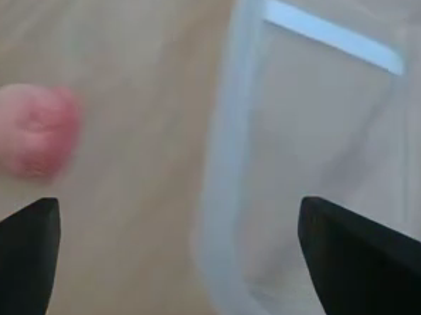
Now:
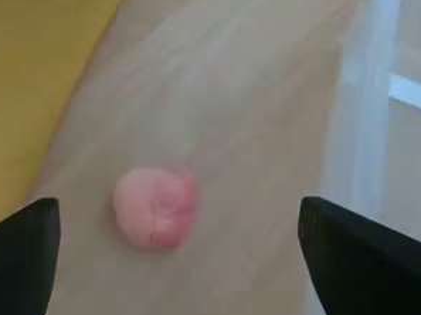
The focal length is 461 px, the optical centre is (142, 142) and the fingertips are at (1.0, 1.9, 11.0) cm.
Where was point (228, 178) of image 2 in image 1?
[116, 101]
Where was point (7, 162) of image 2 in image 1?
out of view
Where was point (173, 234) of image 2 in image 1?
[52, 154]
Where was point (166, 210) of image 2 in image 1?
[43, 129]
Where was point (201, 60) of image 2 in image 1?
out of view
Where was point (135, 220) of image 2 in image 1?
[9, 141]
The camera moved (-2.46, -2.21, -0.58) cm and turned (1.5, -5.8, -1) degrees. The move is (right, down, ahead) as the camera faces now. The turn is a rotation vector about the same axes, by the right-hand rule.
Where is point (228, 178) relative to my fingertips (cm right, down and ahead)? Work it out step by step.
Match in image 1: (116, 101)
Lens distortion: small
With the camera's turn undone = (116, 101) rotated by (-1.5, 5.8, 1) degrees = (163, 113)
Parallax in x = 163 − 228 = -65 px
Pixels from centre = 163 − 142 = 21 px
Depth = (focal length × move right − pixels from centre × move ahead) / parallax = (461 × (-2.46) − 21 × (-0.58)) / (-65) = (-1134.06 − (-12.18)) / (-65) = -1121.88 / (-65) = 17.3 cm
Right of the camera = (x − centre x) × depth / focal length = (228 − 142) × 17.3 / 461 = 3.2 cm
Down from the camera = (y − centre y) × depth / focal length = (178 − 142) × 17.3 / 461 = 1.4 cm
Offset = (right, down, depth) − fingertips = (3.2, 1.4, 17.3) − (1.0, 1.9, 11.0) = (2.2, -0.5, 6.3) cm
Is that point where the fingertips would close? no
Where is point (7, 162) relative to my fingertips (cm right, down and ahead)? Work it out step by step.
Match in image 1: out of view, so can't triangulate
Depth by eye ≈ 15.5 cm
Right of the camera = (x − centre x) × depth / focal length = (7 − 142) × 15.5 / 461 = -4.5 cm
Down from the camera = (y − centre y) × depth / focal length = (162 − 142) × 15.5 / 461 = 0.7 cm
Offset = (right, down, depth) − fingertips = (-4.5, 0.7, 15.5) − (1.0, 1.9, 11.0) = (-5.5, -1.2, 4.5) cm
Is that point where the fingertips would close? no
